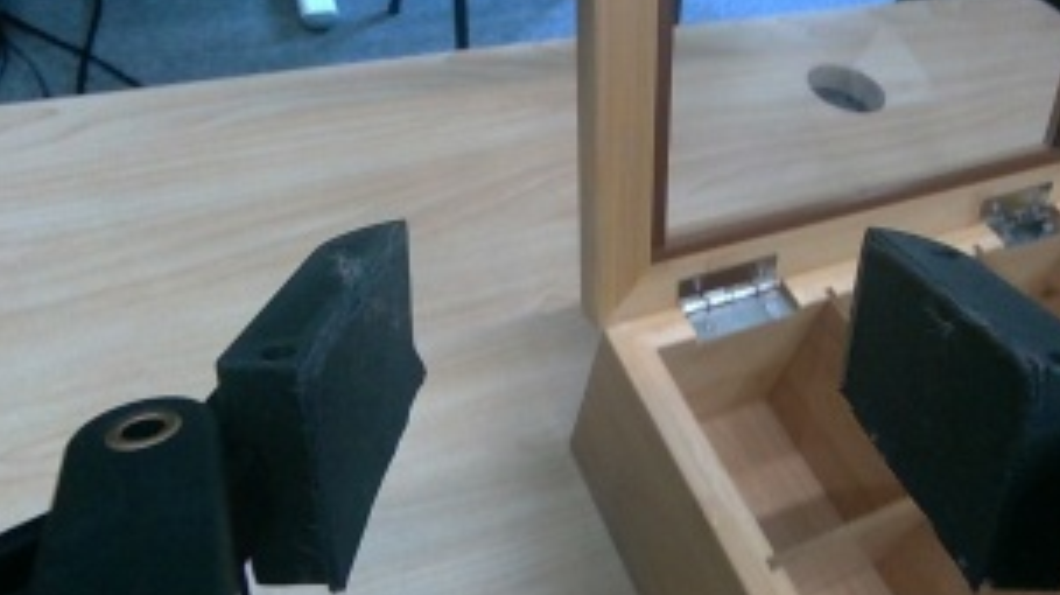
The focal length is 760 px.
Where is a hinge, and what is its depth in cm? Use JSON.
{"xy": [736, 299], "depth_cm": 24.6}
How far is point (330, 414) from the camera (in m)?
0.076
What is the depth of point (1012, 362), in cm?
7.2
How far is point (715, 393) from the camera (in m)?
0.273
